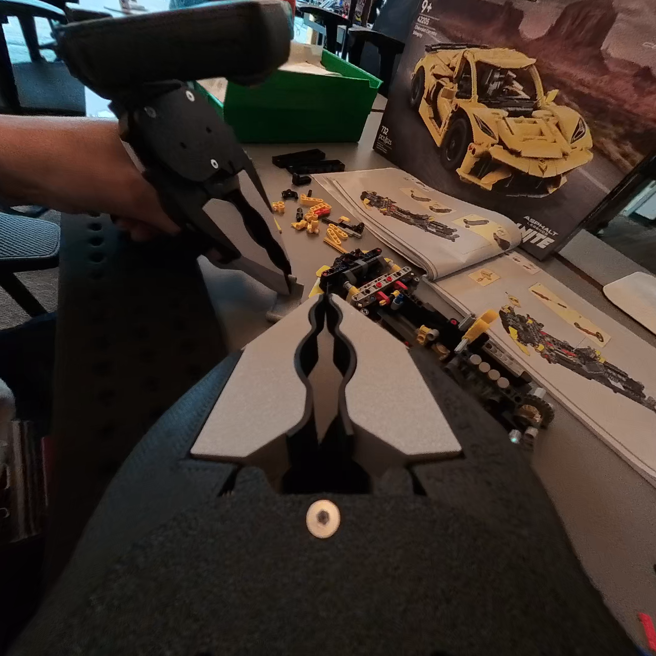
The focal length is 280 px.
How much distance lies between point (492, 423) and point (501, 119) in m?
0.489

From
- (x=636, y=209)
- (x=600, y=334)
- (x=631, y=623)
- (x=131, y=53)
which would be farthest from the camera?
(x=636, y=209)

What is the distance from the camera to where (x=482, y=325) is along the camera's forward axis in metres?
0.202

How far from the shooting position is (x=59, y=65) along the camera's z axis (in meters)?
1.026

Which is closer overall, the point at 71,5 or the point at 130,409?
the point at 130,409

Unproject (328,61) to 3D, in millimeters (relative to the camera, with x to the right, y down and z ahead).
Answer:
(2, -564, 585)

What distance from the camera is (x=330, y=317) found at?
0.124 meters

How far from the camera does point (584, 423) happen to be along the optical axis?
245 mm

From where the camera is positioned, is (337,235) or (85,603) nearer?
(85,603)

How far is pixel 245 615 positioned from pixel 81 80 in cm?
24.6

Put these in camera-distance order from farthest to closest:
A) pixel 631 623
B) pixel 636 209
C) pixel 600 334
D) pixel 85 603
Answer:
pixel 636 209 > pixel 600 334 > pixel 631 623 > pixel 85 603

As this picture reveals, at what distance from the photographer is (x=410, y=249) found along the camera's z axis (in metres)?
0.335

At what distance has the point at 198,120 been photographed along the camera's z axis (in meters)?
0.187

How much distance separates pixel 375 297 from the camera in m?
0.253

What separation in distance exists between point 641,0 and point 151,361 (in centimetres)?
55.2

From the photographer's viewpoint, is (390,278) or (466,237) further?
(466,237)

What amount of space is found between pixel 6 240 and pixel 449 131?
1.907ft

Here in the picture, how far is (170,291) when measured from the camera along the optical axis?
0.221 m

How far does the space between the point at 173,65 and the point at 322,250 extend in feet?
0.681

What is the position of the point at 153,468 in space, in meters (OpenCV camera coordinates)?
(-0.038, 0.030, 0.062)

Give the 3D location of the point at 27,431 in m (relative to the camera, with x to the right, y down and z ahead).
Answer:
(-0.197, 0.067, 0.185)

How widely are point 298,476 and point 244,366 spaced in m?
0.119

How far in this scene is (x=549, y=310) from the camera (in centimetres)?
33.5
